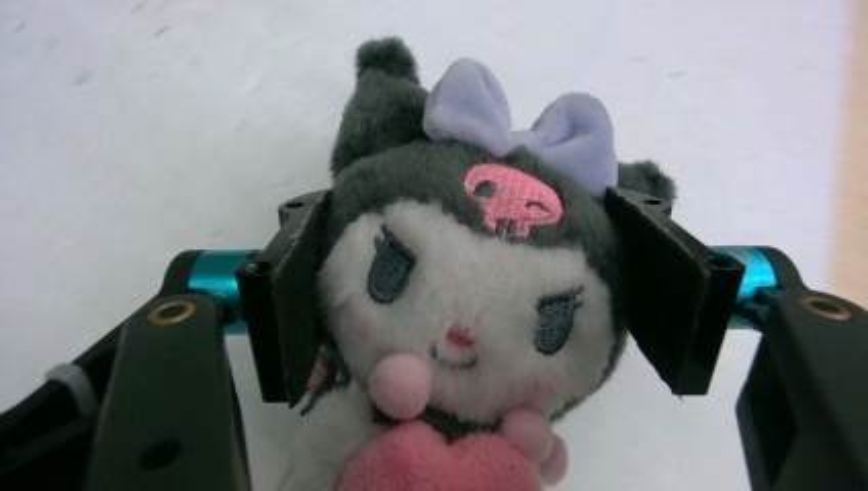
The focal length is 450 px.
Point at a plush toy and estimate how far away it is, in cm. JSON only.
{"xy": [473, 301], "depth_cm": 7.6}
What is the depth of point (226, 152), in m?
0.148
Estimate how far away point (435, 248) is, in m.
0.078
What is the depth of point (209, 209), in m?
0.139
